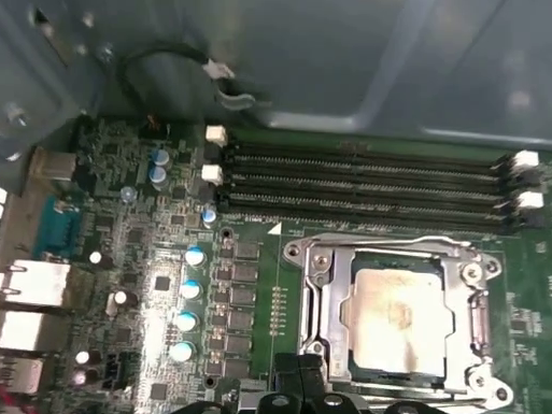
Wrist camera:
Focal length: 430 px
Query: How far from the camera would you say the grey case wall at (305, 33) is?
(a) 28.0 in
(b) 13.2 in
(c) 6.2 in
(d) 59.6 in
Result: c
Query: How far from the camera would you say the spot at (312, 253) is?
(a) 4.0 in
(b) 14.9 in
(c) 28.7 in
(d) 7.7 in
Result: d
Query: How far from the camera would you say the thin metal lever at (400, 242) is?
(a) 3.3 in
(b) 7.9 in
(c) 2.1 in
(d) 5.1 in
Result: b
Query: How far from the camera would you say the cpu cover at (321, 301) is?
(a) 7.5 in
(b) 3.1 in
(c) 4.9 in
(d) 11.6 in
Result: a
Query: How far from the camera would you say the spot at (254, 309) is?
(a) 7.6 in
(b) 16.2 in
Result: a
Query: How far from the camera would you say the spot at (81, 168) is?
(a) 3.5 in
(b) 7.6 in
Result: b
